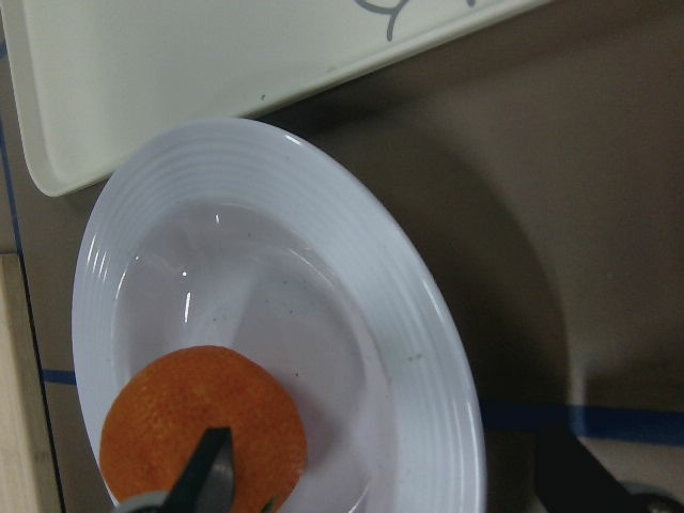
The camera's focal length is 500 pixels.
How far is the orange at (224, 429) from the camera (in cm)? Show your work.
True size ≈ 7.2 cm
Edge pixels: (107, 417), (304, 438)
Size in pixels = √((304 − 107)² + (438 − 417)²) = 198 px
Distance = focal length × true size / size in pixels = 500 × 7.2 / 198 = 18.2 cm
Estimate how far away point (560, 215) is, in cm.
14.7
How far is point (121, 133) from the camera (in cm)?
27.0
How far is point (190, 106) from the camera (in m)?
0.236
